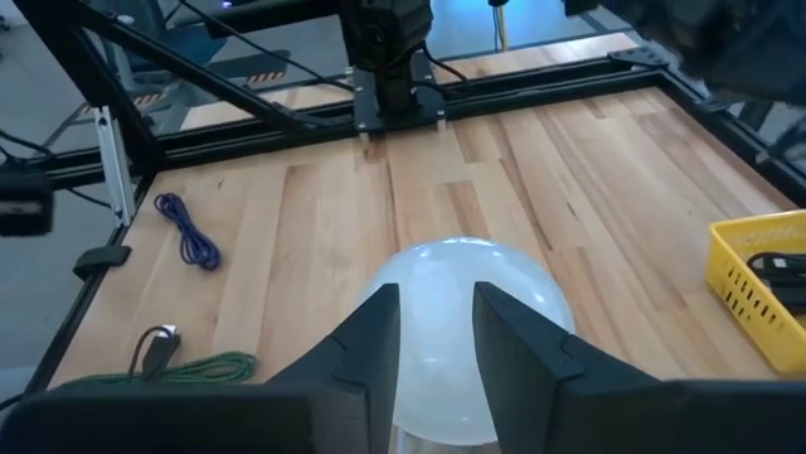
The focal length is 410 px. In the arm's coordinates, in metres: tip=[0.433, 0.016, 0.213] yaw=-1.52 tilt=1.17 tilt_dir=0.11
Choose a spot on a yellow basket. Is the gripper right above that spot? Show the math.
Yellow basket: pixel (765, 233)
Spot straight below the gripper: (449, 385)
Offset right in the image ≈ 0.261 m
Offset up in the image ≈ 0.165 m
Image right, in the arm's axes = (cos(yaw), sin(yaw)) = (cos(-1.52), sin(-1.52)) = (0.051, -0.999)
Image up, in the arm's axes = (-sin(yaw), cos(yaw)) = (0.999, 0.051)
Move = offset right × image right + offset up × image up = 0.261 × (0.051, -0.999) + 0.165 × (0.999, 0.051) = (0.178, -0.252) m
Goal = tip + move = (0.433, 0.016) + (0.178, -0.252) = (0.611, -0.236) m
Length of the move = √(0.178² + (-0.252)²) = 0.309 m
Lined up (within 0.02 m)? 0.309 ≥ 0.02, so no
